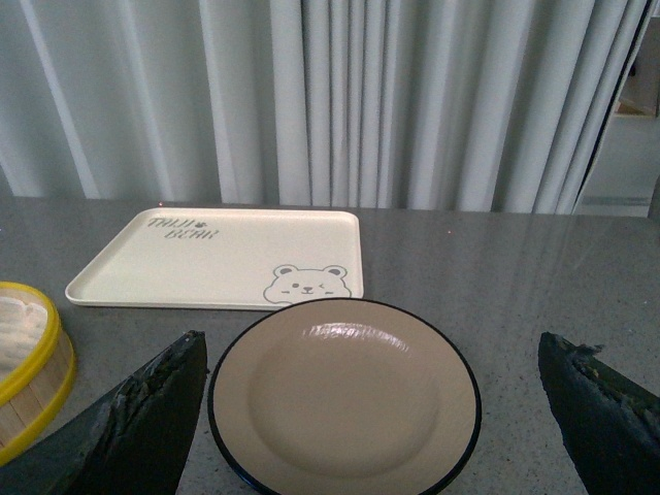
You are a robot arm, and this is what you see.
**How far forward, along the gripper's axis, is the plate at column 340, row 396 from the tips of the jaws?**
17.8 cm

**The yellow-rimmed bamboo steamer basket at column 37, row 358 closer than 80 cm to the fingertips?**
yes

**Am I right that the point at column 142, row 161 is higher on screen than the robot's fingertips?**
yes

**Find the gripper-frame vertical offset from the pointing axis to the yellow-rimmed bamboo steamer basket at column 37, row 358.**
down: 18.0 cm

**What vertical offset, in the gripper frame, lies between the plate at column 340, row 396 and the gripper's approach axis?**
down: 22.7 cm

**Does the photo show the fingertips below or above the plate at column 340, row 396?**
above

